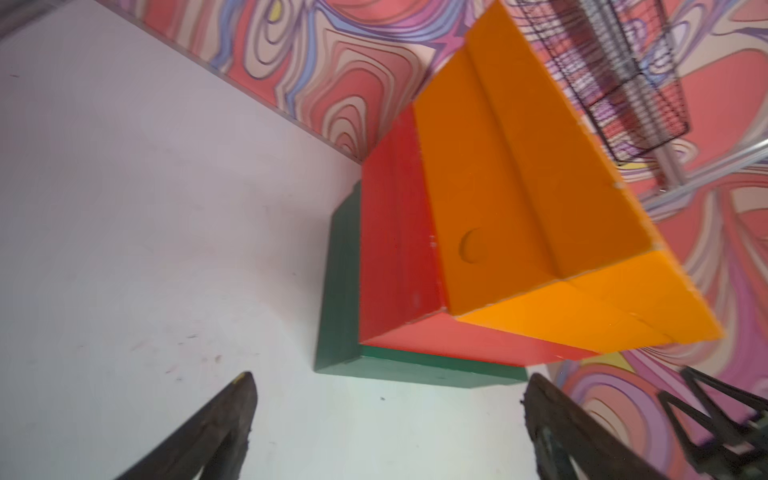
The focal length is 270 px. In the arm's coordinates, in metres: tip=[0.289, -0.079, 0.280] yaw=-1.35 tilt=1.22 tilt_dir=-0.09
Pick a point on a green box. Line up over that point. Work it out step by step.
Green box: at (342, 357)
Spot straight below the gripper: (209, 426)
Error right in the picture ≈ 0.095 m
Error up in the picture ≈ 0.059 m
Picture right, in the arm's axes = (cos(yaw), sin(yaw)) = (cos(-1.35), sin(-1.35)) = (0.219, -0.976)
Picture up, in the arm's axes = (-sin(yaw), cos(yaw)) = (0.976, 0.219)
Move = error right × picture right + error up × picture up = 0.095 × (0.219, -0.976) + 0.059 × (0.976, 0.219) = (0.078, -0.080) m
New position = tip + move = (0.289, -0.079) + (0.078, -0.080) = (0.367, -0.159) m
Distance to move = √(0.078² + (-0.080)²) = 0.112 m
Lined up before moving (within 0.02 m)? 0.112 ≥ 0.02, so no
